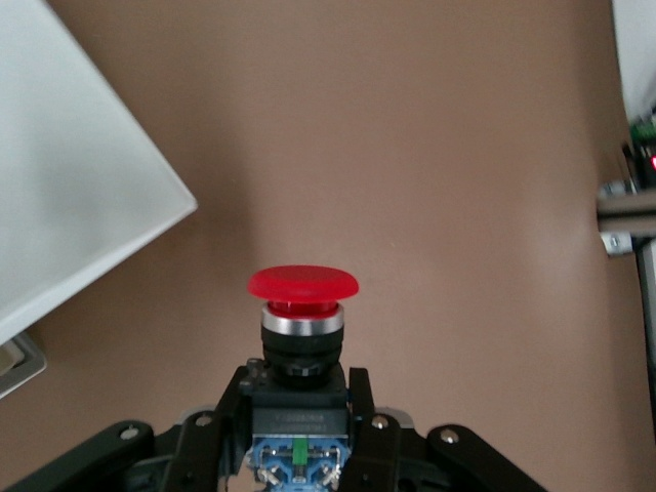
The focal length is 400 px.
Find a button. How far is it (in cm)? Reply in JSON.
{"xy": [301, 285], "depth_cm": 13.0}
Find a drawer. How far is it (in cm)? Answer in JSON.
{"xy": [71, 196], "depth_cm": 22.2}
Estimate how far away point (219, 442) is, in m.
0.11
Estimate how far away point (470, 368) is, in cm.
40.8
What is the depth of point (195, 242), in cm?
36.9
